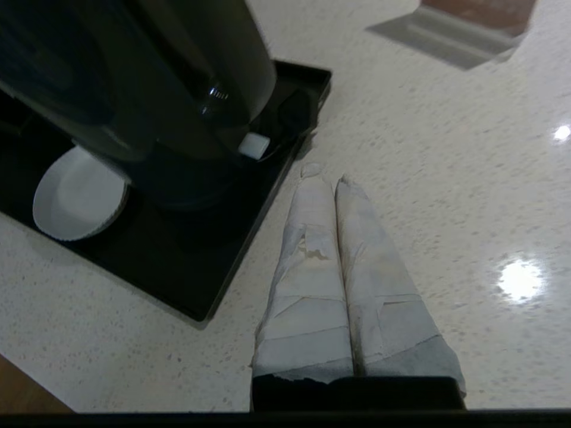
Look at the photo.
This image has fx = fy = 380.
closest to cam between the surface at (x=113, y=128) and the surface at (x=424, y=282)? Format: JSON Answer: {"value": "surface at (x=113, y=128)"}
When you look at this photo, can you tell me which of the two, the surface at (x=150, y=107) or the surface at (x=201, y=266), is positioned farther away from the camera that took it? Format: JSON Answer: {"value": "surface at (x=201, y=266)"}
nearer the camera? the surface at (x=244, y=387) or the surface at (x=270, y=232)
Format: JSON Answer: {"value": "surface at (x=244, y=387)"}
What distance separates the surface at (x=260, y=129) from the camera, in cm? Format: JSON Answer: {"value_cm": 31.0}
Could you work out the distance between the surface at (x=150, y=107) and the surface at (x=201, y=266), in cm? Format: JSON Answer: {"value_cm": 12.9}
